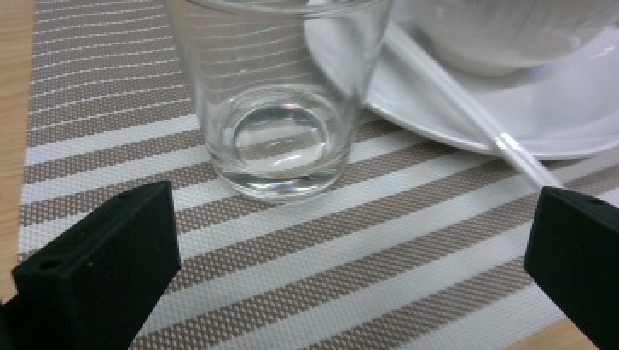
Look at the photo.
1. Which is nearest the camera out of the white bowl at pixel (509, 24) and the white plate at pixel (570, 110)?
The white bowl.
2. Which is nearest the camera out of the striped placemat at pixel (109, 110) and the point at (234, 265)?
The point at (234, 265).
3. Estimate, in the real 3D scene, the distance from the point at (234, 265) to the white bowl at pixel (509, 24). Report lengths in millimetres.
158 mm.
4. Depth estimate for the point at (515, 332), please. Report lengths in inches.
5.0 in.
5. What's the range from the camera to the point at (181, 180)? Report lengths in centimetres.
16.2 cm.
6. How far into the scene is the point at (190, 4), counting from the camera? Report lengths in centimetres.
9.6 cm.
